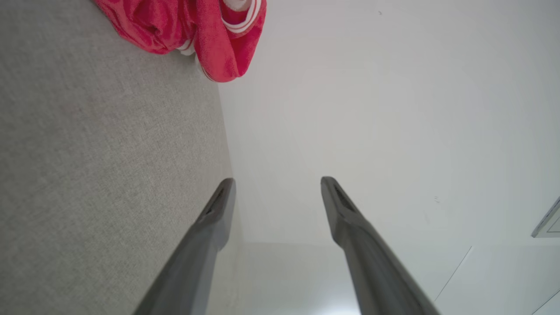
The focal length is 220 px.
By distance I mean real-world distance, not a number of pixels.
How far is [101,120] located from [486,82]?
63.5cm

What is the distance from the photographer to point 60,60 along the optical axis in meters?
0.118

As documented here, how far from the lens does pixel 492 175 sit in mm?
496

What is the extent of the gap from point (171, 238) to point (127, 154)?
10.3cm

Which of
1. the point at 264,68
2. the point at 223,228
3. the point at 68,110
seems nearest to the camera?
the point at 223,228

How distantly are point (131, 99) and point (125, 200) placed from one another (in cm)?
8.0

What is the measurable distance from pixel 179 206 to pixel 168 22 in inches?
6.92

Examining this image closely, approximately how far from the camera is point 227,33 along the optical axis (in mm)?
187

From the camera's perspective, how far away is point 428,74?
451 mm

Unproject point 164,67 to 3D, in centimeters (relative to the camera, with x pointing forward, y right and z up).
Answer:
(21.2, -11.4, 8.4)

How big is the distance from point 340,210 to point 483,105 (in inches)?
22.41

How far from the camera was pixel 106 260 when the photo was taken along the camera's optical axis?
0.150 metres

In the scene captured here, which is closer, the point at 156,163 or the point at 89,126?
the point at 89,126

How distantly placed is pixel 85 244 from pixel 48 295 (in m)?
0.031

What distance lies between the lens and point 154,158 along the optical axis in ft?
0.642

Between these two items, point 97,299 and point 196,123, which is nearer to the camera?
point 97,299

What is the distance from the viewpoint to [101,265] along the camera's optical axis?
14.7 centimetres

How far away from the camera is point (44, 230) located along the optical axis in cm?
11.3

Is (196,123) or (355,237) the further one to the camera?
(196,123)

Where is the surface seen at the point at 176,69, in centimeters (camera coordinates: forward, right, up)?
(23.4, -11.2, 9.0)

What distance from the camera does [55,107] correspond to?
0.117m

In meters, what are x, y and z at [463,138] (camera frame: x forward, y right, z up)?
(0.477, 0.417, 0.031)

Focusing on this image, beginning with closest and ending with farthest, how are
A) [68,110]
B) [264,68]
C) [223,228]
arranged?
[223,228]
[68,110]
[264,68]
